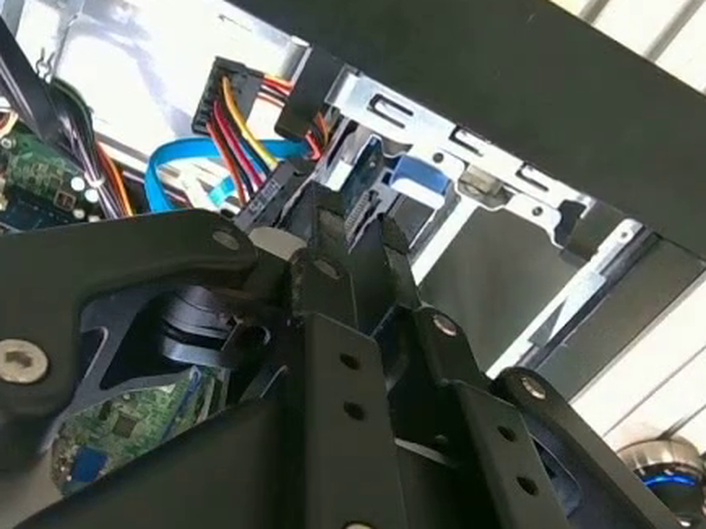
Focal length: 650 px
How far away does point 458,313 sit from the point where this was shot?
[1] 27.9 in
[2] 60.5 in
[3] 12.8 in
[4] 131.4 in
[3]

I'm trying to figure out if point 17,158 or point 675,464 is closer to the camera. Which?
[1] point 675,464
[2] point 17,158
[2]

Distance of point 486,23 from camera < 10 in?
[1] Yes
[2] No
[1]

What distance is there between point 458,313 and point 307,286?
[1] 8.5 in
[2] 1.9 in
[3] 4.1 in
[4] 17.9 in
[1]

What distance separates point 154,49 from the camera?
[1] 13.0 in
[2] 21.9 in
[1]

